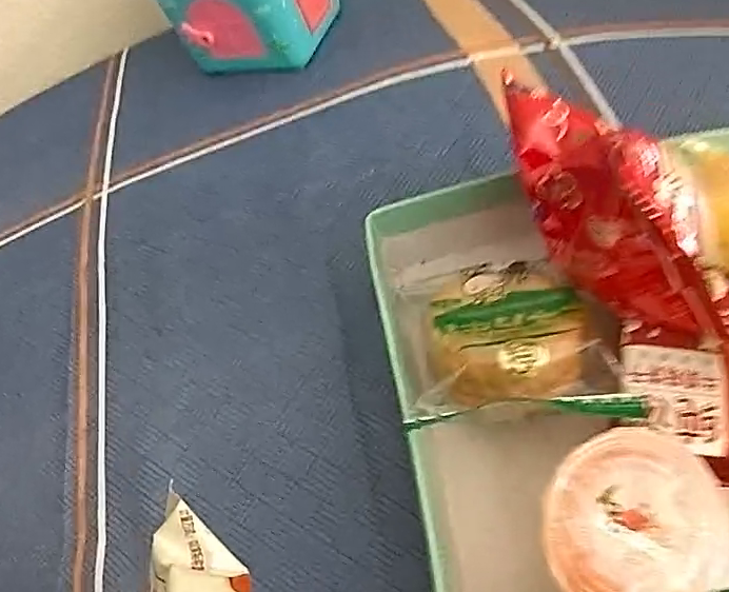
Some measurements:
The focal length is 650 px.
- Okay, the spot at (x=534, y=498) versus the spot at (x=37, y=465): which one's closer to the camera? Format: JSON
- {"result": "spot at (x=534, y=498)"}
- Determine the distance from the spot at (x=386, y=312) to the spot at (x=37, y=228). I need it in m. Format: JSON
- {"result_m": 0.220}
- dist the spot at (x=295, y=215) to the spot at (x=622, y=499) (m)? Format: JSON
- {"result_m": 0.176}
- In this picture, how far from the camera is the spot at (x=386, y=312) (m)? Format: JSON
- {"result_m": 0.199}
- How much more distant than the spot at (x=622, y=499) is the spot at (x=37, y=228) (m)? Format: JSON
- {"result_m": 0.175}
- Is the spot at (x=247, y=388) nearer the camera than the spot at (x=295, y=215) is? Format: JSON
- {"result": true}
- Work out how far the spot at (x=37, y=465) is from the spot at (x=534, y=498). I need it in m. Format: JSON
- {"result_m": 0.193}
